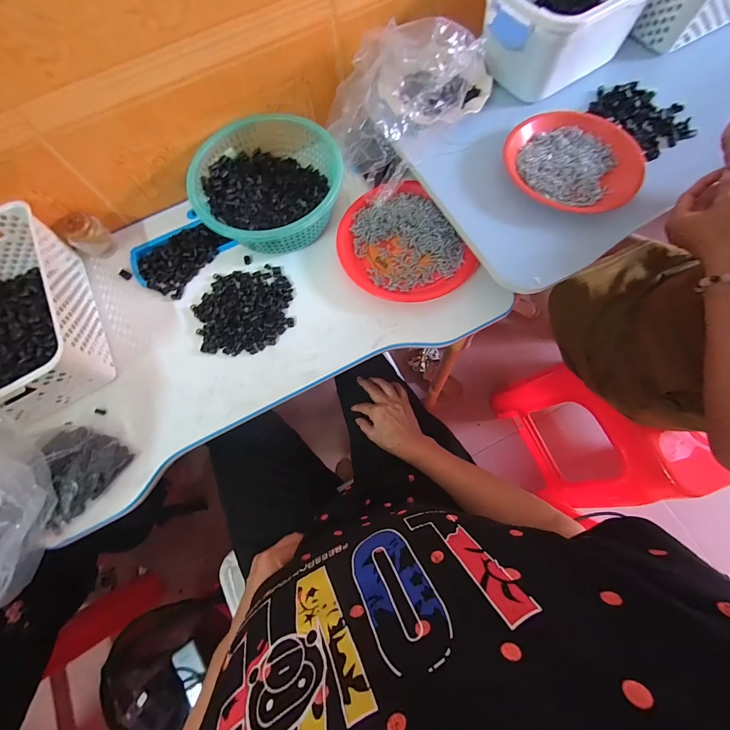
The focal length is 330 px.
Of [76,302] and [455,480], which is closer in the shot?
[455,480]

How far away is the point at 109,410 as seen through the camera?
510 millimetres

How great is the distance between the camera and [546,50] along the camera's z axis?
512 millimetres

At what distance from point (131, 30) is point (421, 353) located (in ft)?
3.060

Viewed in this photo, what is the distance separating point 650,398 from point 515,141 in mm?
450

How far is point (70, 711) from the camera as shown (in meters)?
0.944

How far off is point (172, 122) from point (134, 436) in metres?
0.507

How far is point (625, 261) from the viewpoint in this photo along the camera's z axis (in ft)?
2.258

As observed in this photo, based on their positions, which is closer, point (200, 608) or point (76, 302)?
point (76, 302)

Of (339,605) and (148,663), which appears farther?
(148,663)

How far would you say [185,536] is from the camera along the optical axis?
3.395ft

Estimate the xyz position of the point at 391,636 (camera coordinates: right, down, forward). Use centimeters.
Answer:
(1.6, 16.2, 19.9)

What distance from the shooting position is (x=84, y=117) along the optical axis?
493 mm

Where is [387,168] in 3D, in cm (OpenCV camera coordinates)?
(3.7, -32.2, 54.7)

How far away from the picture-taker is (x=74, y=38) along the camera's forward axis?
423 mm

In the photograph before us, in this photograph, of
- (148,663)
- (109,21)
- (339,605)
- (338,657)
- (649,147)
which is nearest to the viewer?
(338,657)

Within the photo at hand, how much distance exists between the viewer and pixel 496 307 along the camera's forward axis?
0.517 metres

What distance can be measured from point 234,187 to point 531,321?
1046 mm

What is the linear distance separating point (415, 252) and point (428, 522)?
0.428 metres

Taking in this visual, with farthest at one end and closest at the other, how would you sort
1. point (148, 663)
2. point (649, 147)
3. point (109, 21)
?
point (148, 663)
point (649, 147)
point (109, 21)

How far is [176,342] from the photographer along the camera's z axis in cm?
53.8

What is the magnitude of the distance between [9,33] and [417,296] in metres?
0.595

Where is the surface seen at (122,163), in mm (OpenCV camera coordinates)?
(-407, -339, 560)
